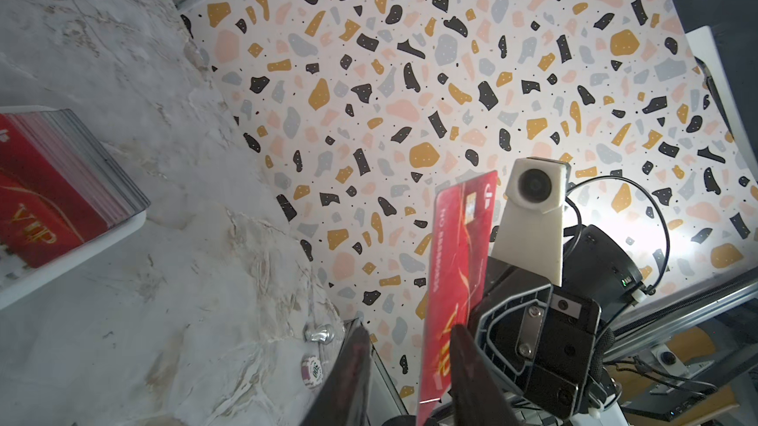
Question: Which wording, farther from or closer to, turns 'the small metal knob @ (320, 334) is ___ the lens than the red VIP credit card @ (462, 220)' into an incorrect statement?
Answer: closer to

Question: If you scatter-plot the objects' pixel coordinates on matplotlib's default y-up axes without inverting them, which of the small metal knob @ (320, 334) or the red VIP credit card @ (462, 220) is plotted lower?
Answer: the red VIP credit card

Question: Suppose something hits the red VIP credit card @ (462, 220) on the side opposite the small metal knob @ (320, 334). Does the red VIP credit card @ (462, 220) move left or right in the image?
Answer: left

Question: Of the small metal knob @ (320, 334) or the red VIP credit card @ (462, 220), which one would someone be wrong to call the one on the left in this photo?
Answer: the red VIP credit card

